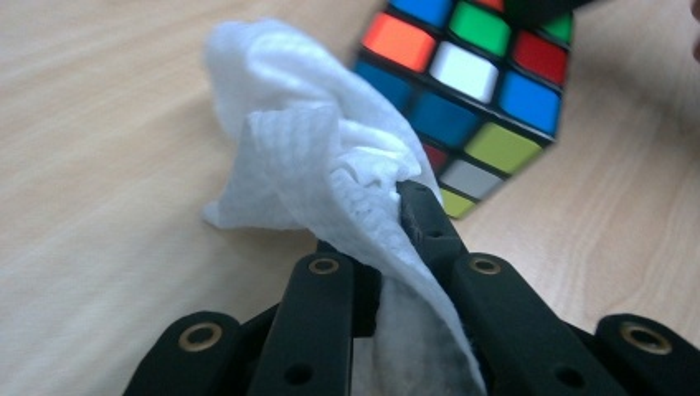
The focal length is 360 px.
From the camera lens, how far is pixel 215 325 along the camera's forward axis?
0.062m

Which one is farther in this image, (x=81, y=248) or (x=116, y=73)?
(x=116, y=73)

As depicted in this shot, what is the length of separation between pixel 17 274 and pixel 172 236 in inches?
1.64

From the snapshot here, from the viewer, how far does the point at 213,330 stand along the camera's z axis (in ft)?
0.201

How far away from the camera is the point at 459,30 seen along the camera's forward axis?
3.81 inches

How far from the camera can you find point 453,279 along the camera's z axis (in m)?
0.070

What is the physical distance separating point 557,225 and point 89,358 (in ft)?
0.546

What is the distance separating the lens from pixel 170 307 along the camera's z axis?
4.17 inches

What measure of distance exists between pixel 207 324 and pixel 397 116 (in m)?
0.059

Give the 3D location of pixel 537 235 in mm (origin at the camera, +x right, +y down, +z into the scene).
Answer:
(75, 15, 141)

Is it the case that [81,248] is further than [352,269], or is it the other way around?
[81,248]

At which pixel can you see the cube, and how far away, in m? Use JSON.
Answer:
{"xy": [481, 75], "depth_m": 0.092}

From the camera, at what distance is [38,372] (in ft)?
0.308

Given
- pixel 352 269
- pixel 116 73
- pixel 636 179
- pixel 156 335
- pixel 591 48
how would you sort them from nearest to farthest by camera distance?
pixel 352 269, pixel 156 335, pixel 116 73, pixel 636 179, pixel 591 48

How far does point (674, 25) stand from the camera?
0.224 m

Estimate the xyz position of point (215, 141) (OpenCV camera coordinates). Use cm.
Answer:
(-4.9, -2.1, 13.1)

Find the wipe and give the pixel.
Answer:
(304, 157)

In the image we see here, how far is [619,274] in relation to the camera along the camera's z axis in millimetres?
141

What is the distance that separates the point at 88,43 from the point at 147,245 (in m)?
0.088
